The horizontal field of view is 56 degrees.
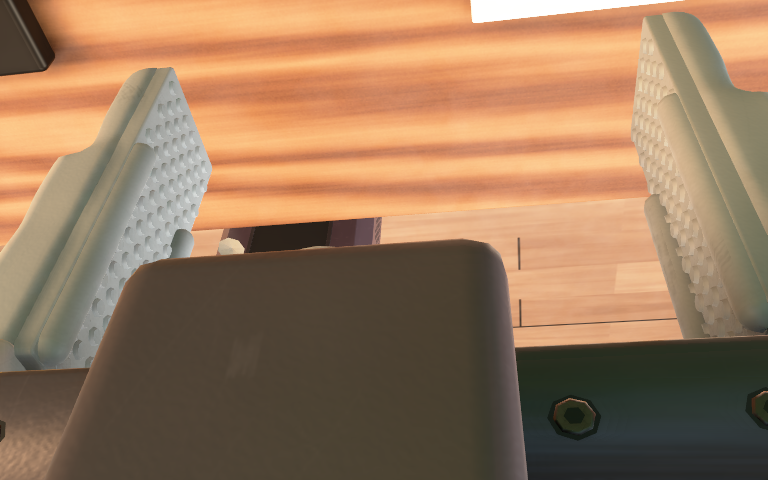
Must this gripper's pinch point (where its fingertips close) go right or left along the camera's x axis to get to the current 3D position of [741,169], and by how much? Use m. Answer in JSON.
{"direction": "right", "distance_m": 0.046}

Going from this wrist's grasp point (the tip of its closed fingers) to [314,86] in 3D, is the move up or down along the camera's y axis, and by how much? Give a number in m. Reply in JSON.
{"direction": "up", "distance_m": 0.082}

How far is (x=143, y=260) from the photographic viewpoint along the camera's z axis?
0.133 meters

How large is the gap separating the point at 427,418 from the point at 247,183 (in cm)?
56.7

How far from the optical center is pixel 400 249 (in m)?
0.057

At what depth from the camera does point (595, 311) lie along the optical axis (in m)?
1.838

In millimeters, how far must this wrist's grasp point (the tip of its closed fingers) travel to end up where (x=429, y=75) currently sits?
373

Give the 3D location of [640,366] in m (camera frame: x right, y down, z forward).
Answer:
(0.025, 0.012, 0.071)

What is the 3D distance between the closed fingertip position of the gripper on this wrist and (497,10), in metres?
0.334

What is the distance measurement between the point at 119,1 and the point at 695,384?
50.0cm

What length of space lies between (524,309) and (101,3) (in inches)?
59.11

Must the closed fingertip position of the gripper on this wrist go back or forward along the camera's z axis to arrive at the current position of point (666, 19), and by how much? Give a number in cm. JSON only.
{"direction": "back", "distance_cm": 2.0}

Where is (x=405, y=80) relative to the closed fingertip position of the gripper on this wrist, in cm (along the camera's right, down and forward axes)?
(1.1, -8.5, 36.6)

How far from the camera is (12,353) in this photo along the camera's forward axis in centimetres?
9.9

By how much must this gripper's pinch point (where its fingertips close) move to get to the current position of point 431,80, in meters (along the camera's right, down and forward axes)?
(0.029, -0.085, 0.365)

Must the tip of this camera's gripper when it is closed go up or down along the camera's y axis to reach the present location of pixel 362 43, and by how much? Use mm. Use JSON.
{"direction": "up", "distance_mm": 106}

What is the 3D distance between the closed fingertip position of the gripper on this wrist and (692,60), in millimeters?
57

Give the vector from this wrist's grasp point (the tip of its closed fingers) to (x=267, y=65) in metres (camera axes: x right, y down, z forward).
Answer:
(-0.088, -0.095, 0.362)

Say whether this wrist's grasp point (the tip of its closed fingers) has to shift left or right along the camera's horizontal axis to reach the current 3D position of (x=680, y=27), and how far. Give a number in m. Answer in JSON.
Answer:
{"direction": "right", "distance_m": 0.050}

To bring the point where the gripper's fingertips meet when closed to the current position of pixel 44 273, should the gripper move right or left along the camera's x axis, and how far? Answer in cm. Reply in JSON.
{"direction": "left", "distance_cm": 5.6}
